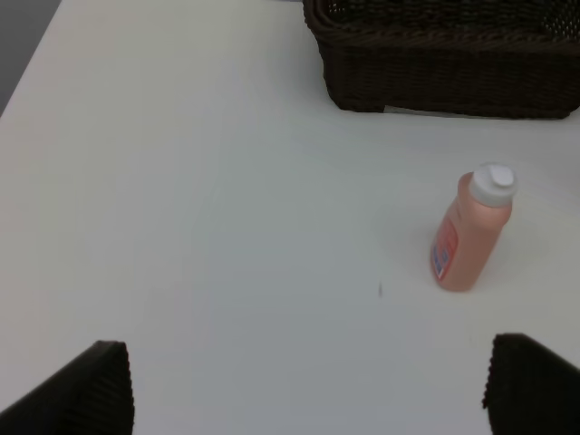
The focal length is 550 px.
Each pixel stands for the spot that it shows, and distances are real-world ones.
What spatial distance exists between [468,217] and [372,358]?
11.6 cm

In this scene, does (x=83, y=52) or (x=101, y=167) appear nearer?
(x=101, y=167)

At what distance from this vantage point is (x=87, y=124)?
0.513 meters

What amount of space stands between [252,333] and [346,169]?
7.01 inches

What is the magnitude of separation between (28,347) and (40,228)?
0.336 feet

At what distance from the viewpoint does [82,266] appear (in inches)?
16.49

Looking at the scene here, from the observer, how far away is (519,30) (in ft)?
1.959

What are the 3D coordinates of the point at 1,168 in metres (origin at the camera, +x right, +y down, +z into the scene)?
(-0.251, -0.045, 0.475)

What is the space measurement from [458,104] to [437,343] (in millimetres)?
236

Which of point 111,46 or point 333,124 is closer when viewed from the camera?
point 333,124

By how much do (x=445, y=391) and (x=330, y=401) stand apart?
0.252 ft

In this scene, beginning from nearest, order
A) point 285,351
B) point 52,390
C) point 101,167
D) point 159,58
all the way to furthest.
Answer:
point 52,390, point 285,351, point 101,167, point 159,58

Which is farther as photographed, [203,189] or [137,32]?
[137,32]

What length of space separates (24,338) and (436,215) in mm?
324

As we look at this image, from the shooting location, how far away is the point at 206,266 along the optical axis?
1.387 ft

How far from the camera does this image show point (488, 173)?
0.335 metres

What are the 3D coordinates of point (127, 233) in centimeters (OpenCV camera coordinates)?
(-13.3, 1.0, 44.0)

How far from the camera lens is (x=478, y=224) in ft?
1.129

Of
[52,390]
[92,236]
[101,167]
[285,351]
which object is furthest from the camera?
[101,167]

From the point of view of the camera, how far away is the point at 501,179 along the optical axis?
32.7 centimetres

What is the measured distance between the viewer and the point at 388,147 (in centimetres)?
50.7

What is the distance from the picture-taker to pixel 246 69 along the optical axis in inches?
22.51

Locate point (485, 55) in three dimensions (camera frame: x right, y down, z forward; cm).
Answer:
(15.6, -13.5, 45.4)
